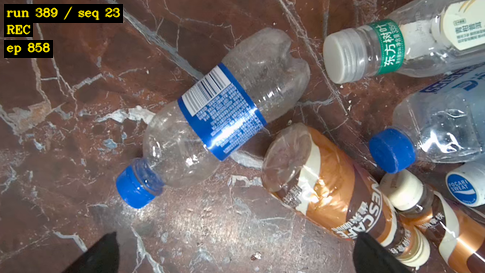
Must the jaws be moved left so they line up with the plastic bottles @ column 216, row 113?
Yes.

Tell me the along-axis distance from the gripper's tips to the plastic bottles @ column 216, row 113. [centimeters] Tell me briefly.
Around 8.2 cm to go.

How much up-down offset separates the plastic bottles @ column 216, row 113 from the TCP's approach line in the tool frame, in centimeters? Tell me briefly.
Should be 1.2 cm up.

